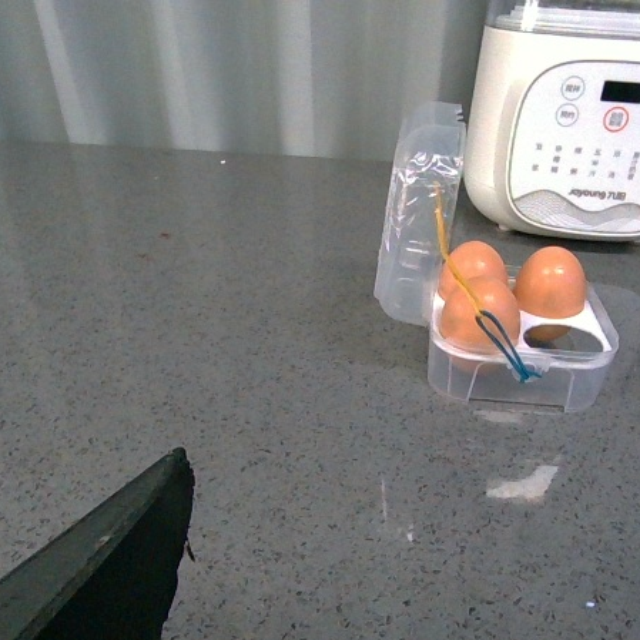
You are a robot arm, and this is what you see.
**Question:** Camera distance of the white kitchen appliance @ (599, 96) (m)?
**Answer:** 0.430

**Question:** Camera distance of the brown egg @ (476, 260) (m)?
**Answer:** 0.329

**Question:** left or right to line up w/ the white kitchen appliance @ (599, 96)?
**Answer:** right

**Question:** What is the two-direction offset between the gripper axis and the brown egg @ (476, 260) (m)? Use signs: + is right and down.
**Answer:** [+0.052, +0.050]

